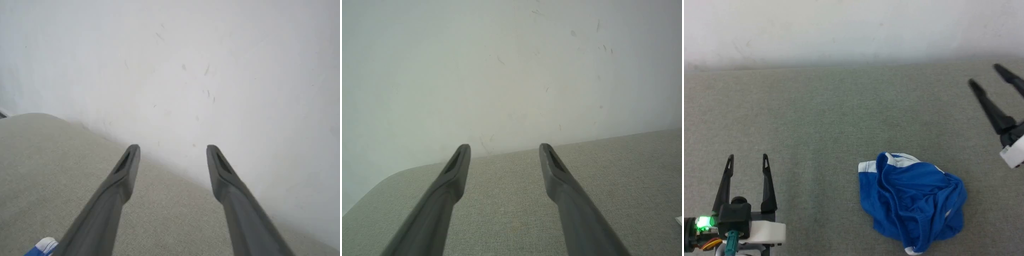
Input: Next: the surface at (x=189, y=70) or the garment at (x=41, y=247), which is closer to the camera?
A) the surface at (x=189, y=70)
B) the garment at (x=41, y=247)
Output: B
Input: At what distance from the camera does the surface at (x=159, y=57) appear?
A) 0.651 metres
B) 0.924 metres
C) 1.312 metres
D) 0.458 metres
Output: D
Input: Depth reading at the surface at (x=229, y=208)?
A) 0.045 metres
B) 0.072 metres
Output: B
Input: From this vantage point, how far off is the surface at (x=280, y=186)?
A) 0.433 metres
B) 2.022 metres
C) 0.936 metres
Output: A
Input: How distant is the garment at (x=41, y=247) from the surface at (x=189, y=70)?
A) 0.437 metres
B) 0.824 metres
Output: A
